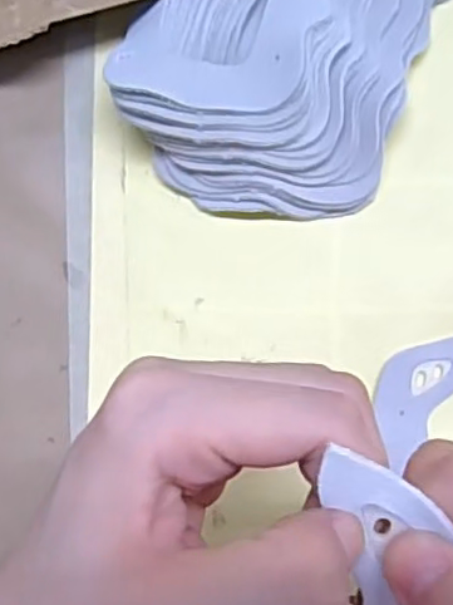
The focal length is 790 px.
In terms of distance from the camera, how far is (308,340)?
307mm

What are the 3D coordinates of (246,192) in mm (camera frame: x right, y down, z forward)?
(8, -41, 299)

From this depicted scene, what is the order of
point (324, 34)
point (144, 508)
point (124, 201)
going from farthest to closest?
point (124, 201)
point (324, 34)
point (144, 508)

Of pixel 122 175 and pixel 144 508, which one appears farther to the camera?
pixel 122 175

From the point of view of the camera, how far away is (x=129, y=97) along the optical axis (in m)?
0.28

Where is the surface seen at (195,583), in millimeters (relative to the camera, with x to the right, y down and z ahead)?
(-6, 54, 150)

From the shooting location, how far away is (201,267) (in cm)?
31.0

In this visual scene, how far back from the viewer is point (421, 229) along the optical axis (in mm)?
305

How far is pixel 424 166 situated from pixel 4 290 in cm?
17.2

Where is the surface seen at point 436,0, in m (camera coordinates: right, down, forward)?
(0.080, -0.115, 0.306)

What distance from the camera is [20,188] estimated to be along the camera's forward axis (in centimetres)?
31.5

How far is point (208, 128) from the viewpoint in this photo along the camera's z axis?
285 millimetres

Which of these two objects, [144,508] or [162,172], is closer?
[144,508]

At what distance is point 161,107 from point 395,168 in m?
0.09

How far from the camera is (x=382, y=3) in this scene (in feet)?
0.98

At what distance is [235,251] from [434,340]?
8.4 cm

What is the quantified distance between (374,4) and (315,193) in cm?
7.3

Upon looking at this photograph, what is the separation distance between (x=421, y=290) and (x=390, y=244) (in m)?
0.02

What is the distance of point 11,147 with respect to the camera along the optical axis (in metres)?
0.32

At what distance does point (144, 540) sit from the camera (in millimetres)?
165

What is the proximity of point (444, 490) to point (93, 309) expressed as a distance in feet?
0.58

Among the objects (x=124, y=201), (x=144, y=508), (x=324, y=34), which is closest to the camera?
(x=144, y=508)
